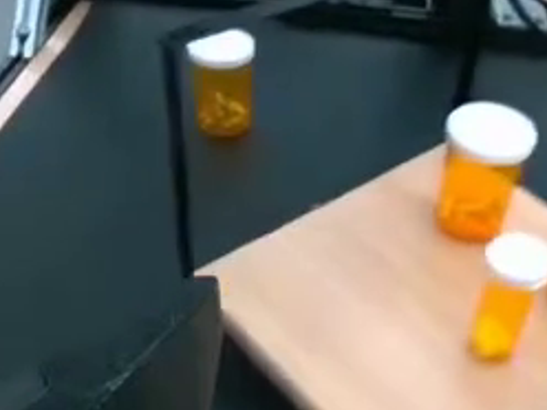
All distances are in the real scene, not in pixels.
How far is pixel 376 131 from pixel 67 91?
243mm

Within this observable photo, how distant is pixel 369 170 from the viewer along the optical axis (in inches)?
19.92

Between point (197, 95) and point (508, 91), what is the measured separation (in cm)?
26.1

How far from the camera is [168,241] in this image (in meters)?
0.46

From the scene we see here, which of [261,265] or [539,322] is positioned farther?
[261,265]

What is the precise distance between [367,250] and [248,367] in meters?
0.09

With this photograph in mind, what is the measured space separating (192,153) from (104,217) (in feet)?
0.27

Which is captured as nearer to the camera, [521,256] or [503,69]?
[521,256]

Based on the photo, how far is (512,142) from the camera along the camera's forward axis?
0.35 m

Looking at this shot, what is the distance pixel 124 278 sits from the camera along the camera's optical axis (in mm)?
431

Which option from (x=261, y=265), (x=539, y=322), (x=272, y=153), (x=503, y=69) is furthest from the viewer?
(x=503, y=69)

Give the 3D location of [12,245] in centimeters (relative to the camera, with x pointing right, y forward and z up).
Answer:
(-15.5, 45.1, -2.4)

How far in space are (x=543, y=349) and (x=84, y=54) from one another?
45.1 cm

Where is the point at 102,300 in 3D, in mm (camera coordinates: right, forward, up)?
(-95, 420, -54)

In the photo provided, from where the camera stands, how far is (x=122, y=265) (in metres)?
0.44

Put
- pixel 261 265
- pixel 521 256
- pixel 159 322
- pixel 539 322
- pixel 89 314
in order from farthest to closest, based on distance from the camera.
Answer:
pixel 89 314 → pixel 261 265 → pixel 539 322 → pixel 521 256 → pixel 159 322

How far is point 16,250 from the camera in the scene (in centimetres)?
45.0

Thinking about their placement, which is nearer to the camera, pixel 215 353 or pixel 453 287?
pixel 215 353

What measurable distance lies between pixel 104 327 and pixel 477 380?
0.20 meters

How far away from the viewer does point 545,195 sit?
1.598ft

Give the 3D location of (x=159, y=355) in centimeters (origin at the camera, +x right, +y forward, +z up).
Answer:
(-1.3, 8.5, -1.7)

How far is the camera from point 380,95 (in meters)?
0.58

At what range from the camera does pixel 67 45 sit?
632mm
